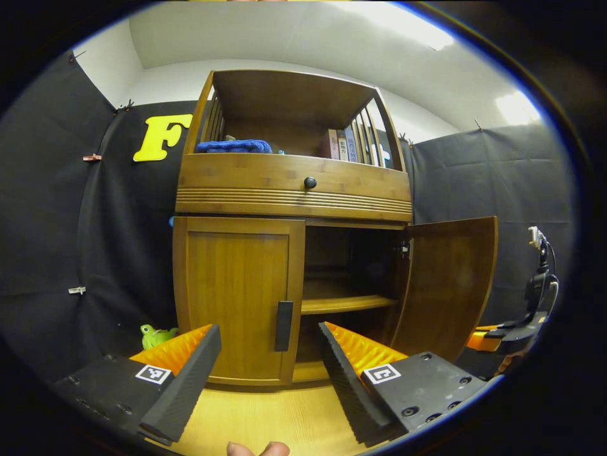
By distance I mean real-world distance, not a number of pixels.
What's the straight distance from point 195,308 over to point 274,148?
78.5 centimeters
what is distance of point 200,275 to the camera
37.1 centimeters
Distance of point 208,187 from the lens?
38.6 centimeters
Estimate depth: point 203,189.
38.3 centimeters
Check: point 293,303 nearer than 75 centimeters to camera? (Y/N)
Y
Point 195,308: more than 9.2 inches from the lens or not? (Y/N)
Y
